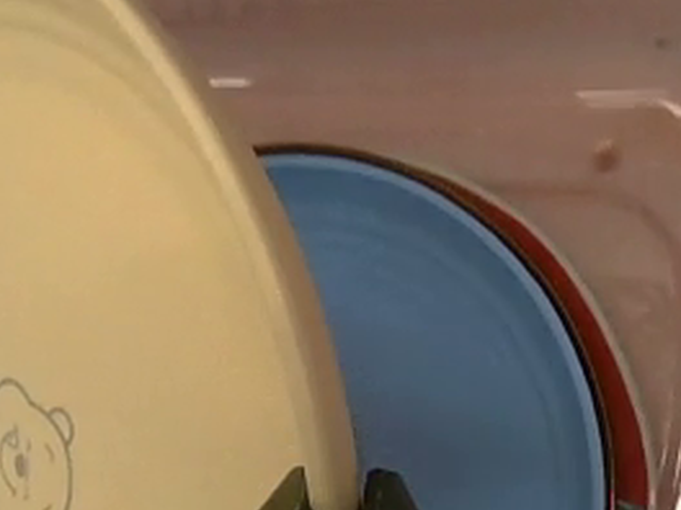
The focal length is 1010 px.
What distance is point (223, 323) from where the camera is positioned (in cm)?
15.9

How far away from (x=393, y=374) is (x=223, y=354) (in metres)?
0.141

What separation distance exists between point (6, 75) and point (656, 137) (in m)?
0.209

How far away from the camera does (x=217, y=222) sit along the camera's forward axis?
0.508 ft

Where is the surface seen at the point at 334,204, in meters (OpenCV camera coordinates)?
(-0.002, -0.014, 0.307)

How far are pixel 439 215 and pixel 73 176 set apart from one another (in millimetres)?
134

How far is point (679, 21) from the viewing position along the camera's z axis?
328 mm

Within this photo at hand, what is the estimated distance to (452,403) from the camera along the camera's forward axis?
11.22 inches

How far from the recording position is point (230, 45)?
38.6cm

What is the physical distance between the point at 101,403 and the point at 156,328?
21mm

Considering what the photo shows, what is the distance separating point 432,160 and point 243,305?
0.655 feet

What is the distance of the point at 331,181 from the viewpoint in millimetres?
307

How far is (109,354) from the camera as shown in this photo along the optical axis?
177mm

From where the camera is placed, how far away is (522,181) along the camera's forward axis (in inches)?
13.09

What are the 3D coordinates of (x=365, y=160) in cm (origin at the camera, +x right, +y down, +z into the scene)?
(0.8, -2.7, 30.6)

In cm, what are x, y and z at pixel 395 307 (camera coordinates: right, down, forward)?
(1.6, 1.6, 29.6)

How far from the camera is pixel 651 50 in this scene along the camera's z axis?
0.328 metres
